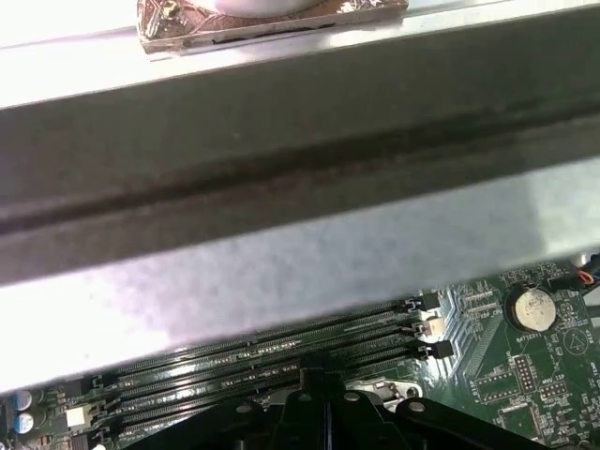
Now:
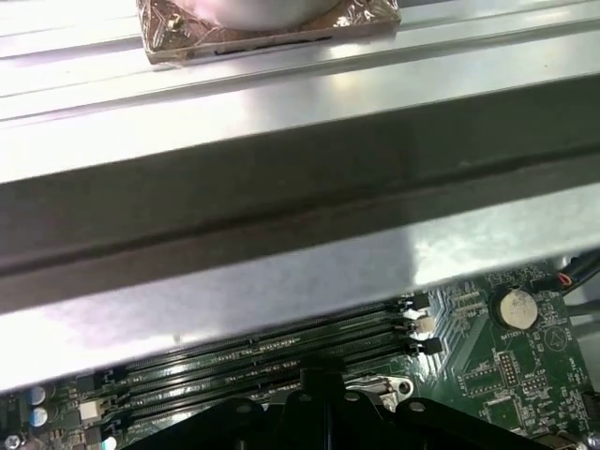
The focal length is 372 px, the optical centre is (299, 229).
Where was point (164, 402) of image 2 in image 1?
[157, 408]
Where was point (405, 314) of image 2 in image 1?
[413, 315]
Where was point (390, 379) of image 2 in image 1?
[397, 384]
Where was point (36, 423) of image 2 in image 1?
[21, 430]
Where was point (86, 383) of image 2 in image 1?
[74, 388]
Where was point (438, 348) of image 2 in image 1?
[448, 351]
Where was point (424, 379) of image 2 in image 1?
[433, 384]
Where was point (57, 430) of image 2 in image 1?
[45, 437]
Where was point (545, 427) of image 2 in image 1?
[565, 436]
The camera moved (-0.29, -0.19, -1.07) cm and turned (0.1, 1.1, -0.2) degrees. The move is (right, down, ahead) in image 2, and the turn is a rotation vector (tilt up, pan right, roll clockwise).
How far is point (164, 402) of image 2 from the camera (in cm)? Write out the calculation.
Same point in image 1: (157, 408)
Lens distortion: small
Corrected for the turn = (157, 408) rotated by (-0.1, -1.1, 0.2) degrees = (148, 410)
Parallax in x = 148 - 164 = -16 px
Pixels from centre = 148 - 299 = -151 px
Depth = (focal length * move right - pixels from centre * move ahead) / parallax = (372 * (-0.29) - (-151) * (-1.07)) / (-16) = (-107.88 - 161.57) / (-16) = -269.45 / (-16) = 16.8 cm
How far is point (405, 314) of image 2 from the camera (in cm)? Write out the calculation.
Same point in image 1: (413, 315)
Lens distortion: small
Corrected for the turn = (413, 315) rotated by (-0.1, -1.1, 0.2) degrees = (405, 316)
Parallax in y = 316 - 314 = 2 px, too small to triangulate
Estimated depth ~ 17.9 cm
